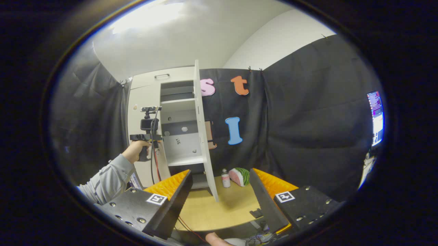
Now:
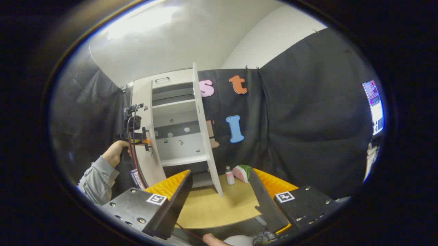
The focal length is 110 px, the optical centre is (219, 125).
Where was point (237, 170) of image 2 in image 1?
[234, 173]
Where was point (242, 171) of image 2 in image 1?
[238, 174]
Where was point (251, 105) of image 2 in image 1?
[252, 107]
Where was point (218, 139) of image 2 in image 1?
[215, 140]
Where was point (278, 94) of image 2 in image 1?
[280, 97]
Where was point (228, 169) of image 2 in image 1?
[224, 172]
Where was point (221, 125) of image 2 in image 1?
[219, 126]
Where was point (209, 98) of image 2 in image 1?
[210, 97]
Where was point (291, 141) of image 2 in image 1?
[289, 146]
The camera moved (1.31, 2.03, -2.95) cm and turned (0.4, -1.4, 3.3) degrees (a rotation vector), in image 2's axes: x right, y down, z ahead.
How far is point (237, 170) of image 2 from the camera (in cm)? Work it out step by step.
Same point in image 1: (234, 173)
Lens distortion: too large to triangulate
Depth by eye ≈ 93.1 cm
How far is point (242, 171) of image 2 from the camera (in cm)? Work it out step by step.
Same point in image 1: (238, 174)
Lens distortion: too large to triangulate
Depth by eye ≈ 87.4 cm
